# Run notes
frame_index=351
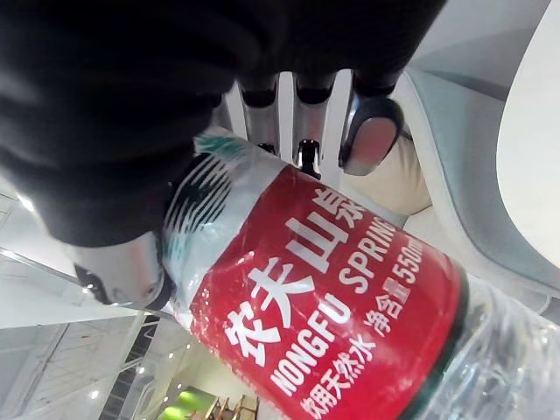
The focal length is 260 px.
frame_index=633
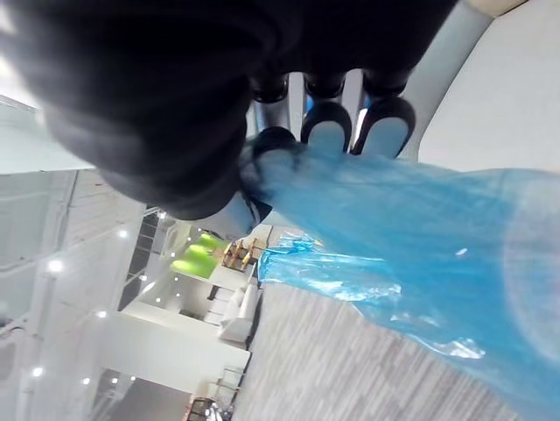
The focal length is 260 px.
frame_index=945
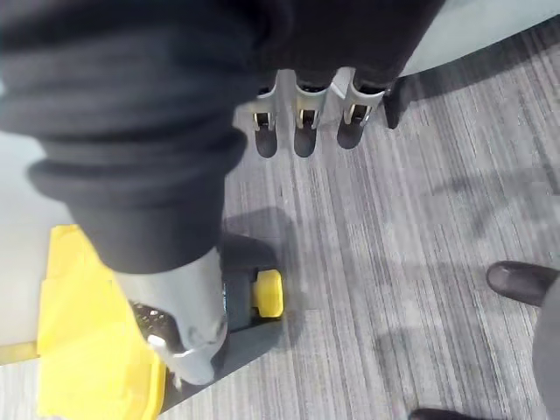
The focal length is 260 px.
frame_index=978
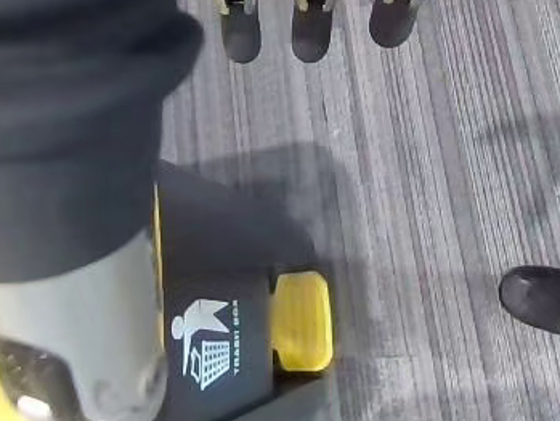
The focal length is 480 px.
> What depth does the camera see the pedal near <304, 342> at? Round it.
0.62 m
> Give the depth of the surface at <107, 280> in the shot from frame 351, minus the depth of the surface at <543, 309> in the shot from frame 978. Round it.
-0.47 m
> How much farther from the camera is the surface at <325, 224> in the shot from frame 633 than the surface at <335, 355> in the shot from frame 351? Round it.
0.03 m
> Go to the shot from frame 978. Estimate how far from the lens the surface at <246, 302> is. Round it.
0.47 m
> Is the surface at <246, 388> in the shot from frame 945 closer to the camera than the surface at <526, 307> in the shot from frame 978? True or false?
false
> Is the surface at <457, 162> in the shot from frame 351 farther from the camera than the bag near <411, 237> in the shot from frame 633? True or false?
true
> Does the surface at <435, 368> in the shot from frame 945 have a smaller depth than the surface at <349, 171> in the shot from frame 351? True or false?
false
